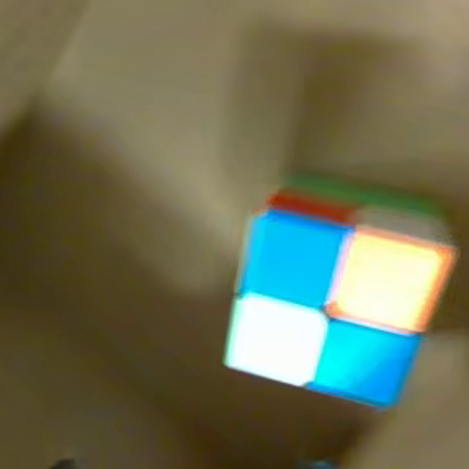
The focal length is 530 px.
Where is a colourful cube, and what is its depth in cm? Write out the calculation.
Pixel: (350, 254)
Edges: (243, 263), (433, 311)
Span in the image = √((433 − 243)² + (311 − 263)²) = 196 px
Actual span ≈ 5.2 cm
Distance from the camera = focal length × actual span ÷ span in the image = 530 × 5.2 ÷ 196 = 14.1 cm
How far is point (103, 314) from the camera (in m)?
0.23
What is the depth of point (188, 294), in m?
0.22
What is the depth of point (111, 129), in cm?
19.9
